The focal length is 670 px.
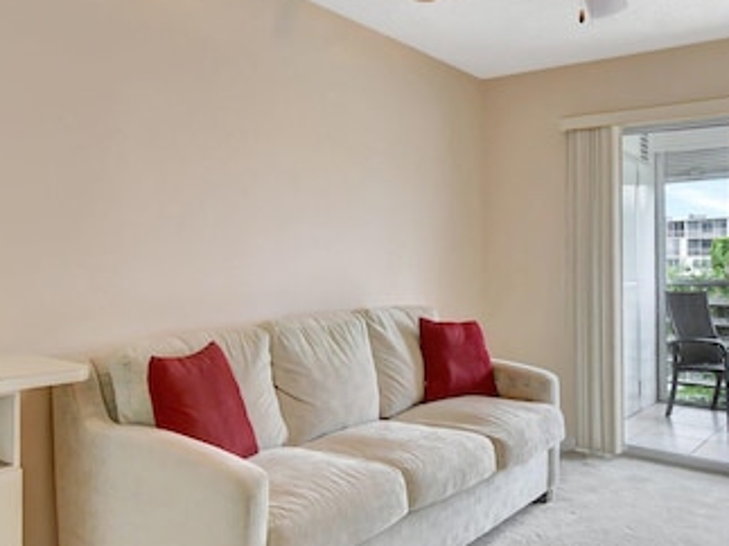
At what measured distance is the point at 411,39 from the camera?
4.02 metres

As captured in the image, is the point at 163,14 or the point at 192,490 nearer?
the point at 192,490

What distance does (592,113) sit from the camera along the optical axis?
4.35 metres

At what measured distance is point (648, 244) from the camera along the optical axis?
439 centimetres

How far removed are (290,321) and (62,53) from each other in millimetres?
1444

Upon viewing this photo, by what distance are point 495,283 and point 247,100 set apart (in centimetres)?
239

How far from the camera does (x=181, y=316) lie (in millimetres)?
2906

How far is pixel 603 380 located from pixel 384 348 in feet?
5.49

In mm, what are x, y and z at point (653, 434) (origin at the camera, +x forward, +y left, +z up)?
(4343, -1880, -1047)

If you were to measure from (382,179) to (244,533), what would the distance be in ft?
8.30

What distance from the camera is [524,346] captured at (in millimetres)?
4689

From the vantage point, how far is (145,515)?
6.85ft

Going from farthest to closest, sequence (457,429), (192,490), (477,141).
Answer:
(477,141)
(457,429)
(192,490)

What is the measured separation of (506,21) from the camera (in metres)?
3.63

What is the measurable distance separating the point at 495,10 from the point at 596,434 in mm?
2680

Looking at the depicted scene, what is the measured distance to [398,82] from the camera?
4.10m

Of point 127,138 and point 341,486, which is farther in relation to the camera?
point 127,138

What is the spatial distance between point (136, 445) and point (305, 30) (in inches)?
89.0

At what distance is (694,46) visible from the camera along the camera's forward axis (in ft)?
13.1

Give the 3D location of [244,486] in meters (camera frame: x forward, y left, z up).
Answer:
(1.85, 0.32, -0.58)

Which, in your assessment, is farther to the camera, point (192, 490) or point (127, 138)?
point (127, 138)

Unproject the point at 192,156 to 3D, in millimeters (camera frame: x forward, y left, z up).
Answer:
(2948, 742, 506)

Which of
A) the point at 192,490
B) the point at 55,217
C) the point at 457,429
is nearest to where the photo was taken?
the point at 192,490
